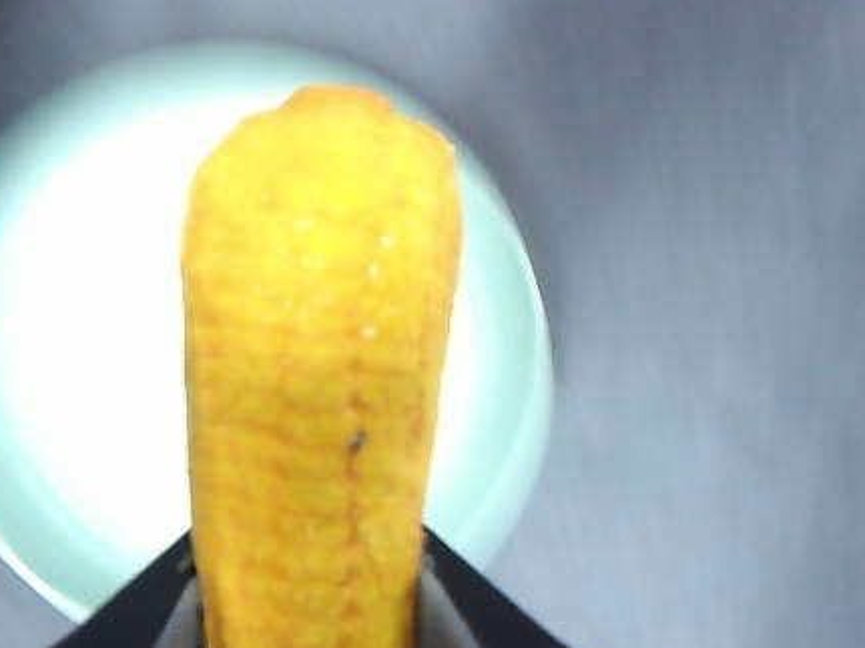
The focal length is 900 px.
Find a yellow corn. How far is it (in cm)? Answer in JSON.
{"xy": [322, 225], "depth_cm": 9.9}
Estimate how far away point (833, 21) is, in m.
0.320
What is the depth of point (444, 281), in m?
0.106
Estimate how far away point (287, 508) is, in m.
0.103
